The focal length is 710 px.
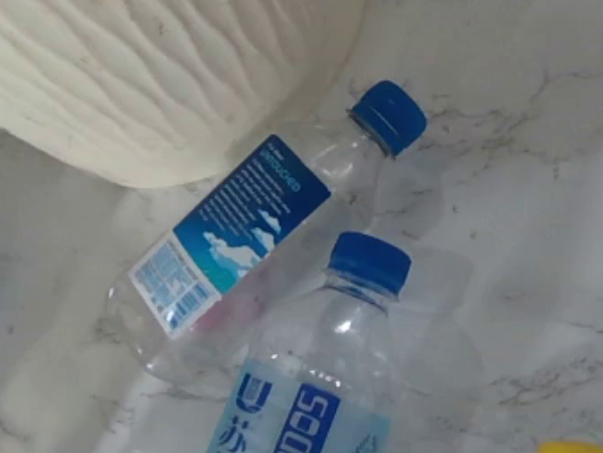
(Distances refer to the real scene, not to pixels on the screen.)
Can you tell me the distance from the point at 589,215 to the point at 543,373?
0.070 metres

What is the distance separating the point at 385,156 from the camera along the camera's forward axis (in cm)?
31.6

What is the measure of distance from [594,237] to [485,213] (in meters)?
0.045

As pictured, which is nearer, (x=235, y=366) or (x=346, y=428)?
(x=346, y=428)

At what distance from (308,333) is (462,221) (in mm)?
96

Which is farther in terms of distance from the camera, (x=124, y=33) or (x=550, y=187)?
(x=550, y=187)

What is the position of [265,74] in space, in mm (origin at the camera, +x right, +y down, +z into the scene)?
(-16, -68, 314)

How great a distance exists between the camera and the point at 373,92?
12.25 inches

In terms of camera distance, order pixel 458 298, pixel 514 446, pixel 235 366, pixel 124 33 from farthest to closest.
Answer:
pixel 235 366 > pixel 458 298 > pixel 514 446 > pixel 124 33

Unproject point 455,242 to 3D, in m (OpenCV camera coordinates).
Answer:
(0.068, 0.007, 0.319)

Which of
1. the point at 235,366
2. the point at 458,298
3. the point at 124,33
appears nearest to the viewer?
the point at 124,33

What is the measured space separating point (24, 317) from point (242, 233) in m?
0.162

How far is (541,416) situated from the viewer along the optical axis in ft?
0.939

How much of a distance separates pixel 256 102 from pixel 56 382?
0.581 ft

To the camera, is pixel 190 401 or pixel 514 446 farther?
pixel 190 401

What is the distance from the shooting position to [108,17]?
0.238m

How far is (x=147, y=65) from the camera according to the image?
10.54 inches

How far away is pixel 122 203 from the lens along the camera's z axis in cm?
38.3

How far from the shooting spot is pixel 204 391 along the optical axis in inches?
13.09

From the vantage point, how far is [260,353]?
27.2cm

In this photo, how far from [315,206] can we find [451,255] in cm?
7.1

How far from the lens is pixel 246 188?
0.297m

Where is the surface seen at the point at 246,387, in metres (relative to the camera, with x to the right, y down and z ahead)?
(-0.021, 0.061, 0.268)
